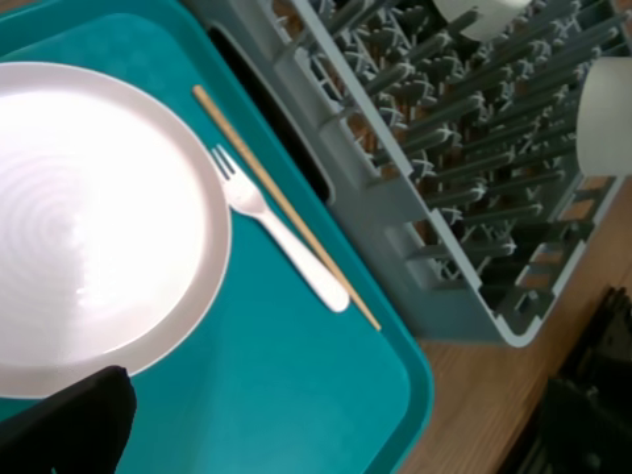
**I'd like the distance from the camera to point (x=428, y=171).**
Its depth is about 392 millimetres.

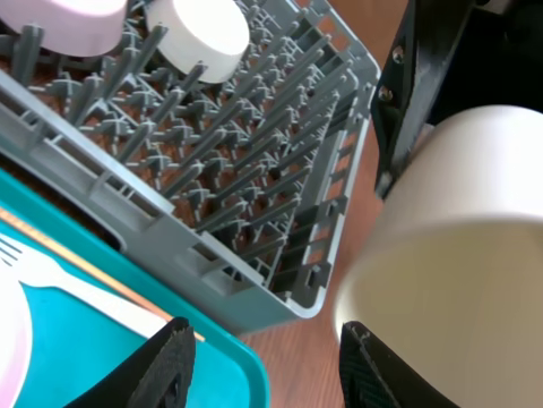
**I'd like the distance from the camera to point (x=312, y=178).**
Its depth is about 511 millimetres.

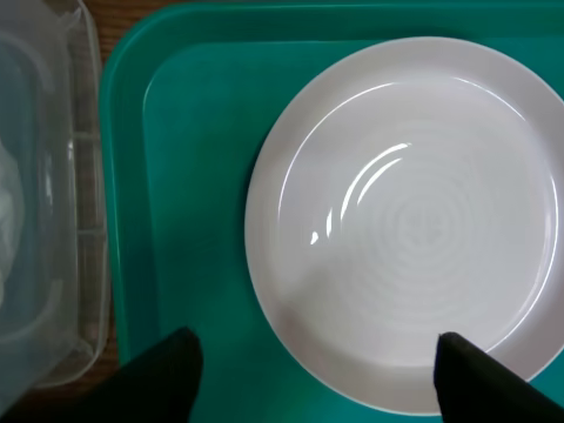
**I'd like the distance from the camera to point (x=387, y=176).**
Its depth is about 196 millimetres.

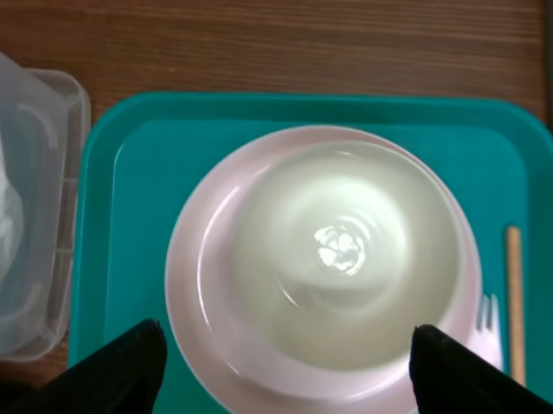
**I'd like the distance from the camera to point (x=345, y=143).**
Its depth is about 223 millimetres.

